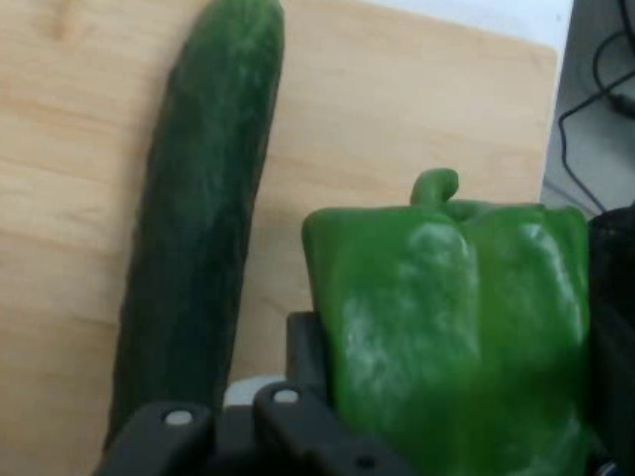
**Question:** How far away does the surface at (x=18, y=135) sit from the point where this was shot? Reply in plain English.
**Answer:** 32.6 cm.

**Question:** For this image, determine the depth of the surface at (x=496, y=379). Reply in plain English.
**Answer:** Depth: 17.6 cm.

**Question:** Is the surface at (x=147, y=319) nearer than 20 cm to the camera or not?
**Answer:** No

**Question:** The surface at (x=138, y=355) or the surface at (x=44, y=117), farther from camera? Reply in plain English.
**Answer:** The surface at (x=44, y=117) is further.

**Question:** Range to the surface at (x=111, y=24)? Reply in plain English.
**Answer:** 34.2 cm or so.

**Question:** How much distance separates the camera from the surface at (x=358, y=231)? Reply in plain English.
**Answer:** Its depth is about 18.6 cm.

